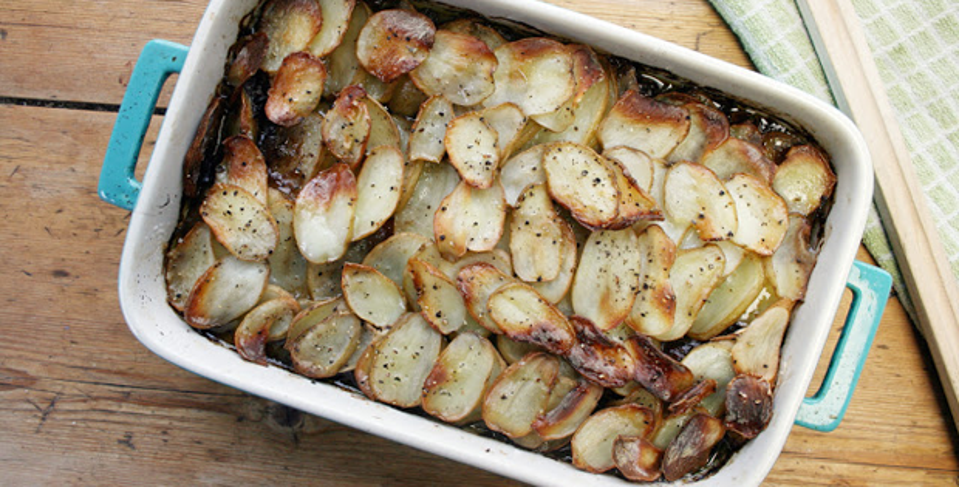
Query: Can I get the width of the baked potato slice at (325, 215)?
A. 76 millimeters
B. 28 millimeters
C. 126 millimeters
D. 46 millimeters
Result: B.
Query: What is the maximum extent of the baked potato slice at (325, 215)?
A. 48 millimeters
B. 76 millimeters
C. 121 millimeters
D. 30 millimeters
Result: A.
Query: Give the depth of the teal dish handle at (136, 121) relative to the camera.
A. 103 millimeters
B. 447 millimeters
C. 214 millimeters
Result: B.
